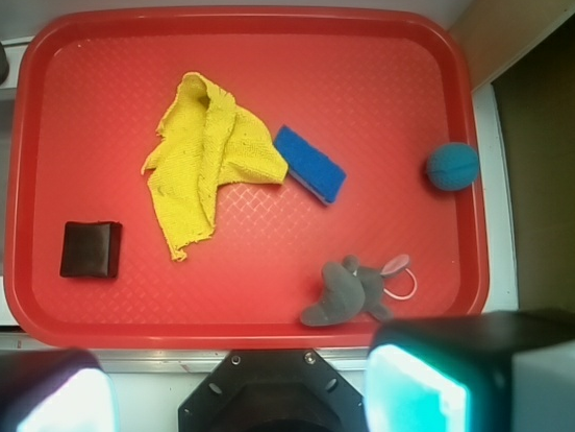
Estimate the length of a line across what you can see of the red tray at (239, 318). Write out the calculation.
Physical size ≈ 36.1 cm
Edges: (9, 178), (425, 178)
Size in the image = 425 - 9 = 416 px
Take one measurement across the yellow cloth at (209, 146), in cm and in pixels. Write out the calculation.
Physical size ≈ 10.6 cm
Edges: (151, 193), (253, 113)
Size in the image = √((253 - 151)² + (193 - 113)²) = 130 px
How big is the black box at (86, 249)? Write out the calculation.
Physical size ≈ 4.4 cm
Edges: (62, 249), (119, 251)
Size in the image = √((119 - 62)² + (251 - 249)²) = 57 px
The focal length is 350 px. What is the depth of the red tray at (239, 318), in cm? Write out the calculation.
Depth = focal length × physical size / size in the image = 350 × 36.1 / 416 = 30.4 cm
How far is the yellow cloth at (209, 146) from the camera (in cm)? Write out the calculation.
Depth = focal length × physical size / size in the image = 350 × 10.6 / 130 = 28.5 cm
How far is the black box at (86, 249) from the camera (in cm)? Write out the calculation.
Depth = focal length × physical size / size in the image = 350 × 4.4 / 57 = 27.0 cm
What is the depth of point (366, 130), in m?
0.30
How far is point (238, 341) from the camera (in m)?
0.27
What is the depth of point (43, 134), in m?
0.30
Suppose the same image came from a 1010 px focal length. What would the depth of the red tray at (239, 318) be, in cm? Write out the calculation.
Depth = focal length × physical size / size in the image = 1010 × 36.1 / 416 = 87.6 cm
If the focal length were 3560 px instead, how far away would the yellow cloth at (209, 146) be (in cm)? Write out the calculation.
Depth = focal length × physical size / size in the image = 3560 × 10.6 / 130 = 290.3 cm
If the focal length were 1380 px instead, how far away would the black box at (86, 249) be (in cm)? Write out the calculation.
Depth = focal length × physical size / size in the image = 1380 × 4.4 / 57 = 106.5 cm
